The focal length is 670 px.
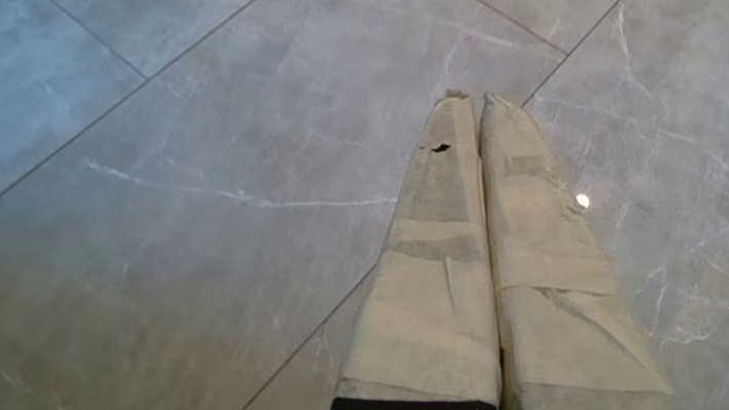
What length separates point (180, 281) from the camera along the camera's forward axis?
0.786m

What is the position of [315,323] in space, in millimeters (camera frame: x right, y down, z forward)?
(-53, 129, 758)

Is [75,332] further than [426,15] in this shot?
No

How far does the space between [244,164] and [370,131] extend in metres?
0.164

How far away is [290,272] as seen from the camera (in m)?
0.787

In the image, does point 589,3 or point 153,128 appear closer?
point 153,128

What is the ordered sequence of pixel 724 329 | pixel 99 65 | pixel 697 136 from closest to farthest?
pixel 724 329
pixel 697 136
pixel 99 65

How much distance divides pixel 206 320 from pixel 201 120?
0.271 metres

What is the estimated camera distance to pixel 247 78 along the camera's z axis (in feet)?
3.003

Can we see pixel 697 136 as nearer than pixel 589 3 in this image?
Yes

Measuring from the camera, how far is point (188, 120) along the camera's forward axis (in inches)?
34.96

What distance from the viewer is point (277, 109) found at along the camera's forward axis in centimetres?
89.0

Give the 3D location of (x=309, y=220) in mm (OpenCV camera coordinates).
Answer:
(-64, 18, 814)

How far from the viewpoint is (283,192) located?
0.833 metres

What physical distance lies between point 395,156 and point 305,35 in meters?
0.239

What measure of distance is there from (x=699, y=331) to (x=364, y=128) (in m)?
0.464

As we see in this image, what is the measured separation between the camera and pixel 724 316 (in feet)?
2.420

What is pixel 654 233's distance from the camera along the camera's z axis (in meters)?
0.787

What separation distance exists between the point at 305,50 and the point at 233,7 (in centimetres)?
13.8

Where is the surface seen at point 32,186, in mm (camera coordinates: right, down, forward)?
(-405, -24, 850)

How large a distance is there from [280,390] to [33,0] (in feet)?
2.258

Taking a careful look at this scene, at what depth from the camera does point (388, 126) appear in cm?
87.1

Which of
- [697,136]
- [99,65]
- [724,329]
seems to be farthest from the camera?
[99,65]
